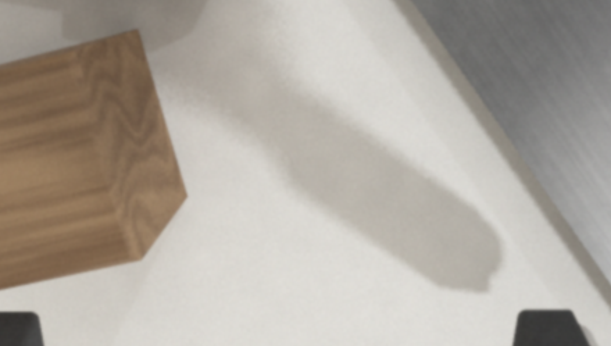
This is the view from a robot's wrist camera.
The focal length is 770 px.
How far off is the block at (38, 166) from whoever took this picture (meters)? 0.113m
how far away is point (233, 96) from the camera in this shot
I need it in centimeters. 14.1cm
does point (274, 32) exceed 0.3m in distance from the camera no
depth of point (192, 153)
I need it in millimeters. 145mm
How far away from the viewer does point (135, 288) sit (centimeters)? 15.4cm
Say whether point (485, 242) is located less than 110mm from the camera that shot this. no
